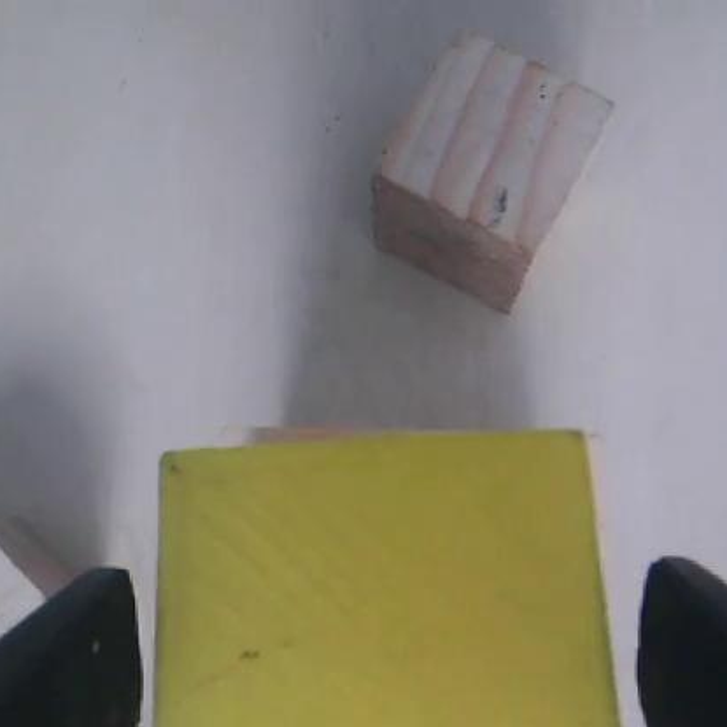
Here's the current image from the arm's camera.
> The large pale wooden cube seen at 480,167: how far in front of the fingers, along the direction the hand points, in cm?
13.8 cm
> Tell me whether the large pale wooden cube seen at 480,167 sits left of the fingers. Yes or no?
No
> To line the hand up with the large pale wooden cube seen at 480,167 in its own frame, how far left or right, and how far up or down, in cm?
Right: 2.7 cm; up: 4.7 cm
